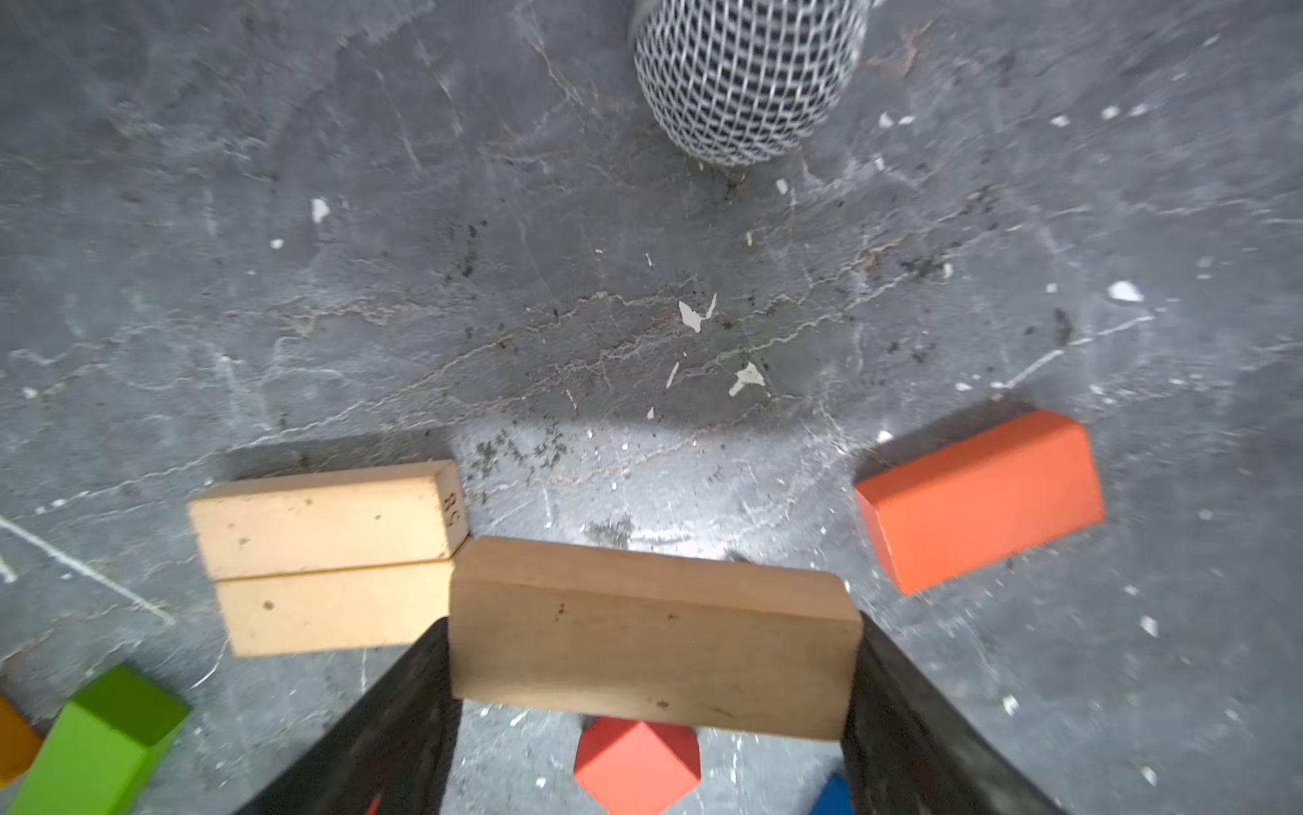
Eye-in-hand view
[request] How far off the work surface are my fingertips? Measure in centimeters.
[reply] 5.4 cm.
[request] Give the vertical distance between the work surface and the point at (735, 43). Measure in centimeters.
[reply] 4.3 cm.
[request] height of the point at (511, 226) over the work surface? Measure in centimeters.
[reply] 0.0 cm.
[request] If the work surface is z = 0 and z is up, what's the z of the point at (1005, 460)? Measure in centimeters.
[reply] 1.5 cm.
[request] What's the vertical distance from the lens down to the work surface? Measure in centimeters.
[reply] 13.7 cm.
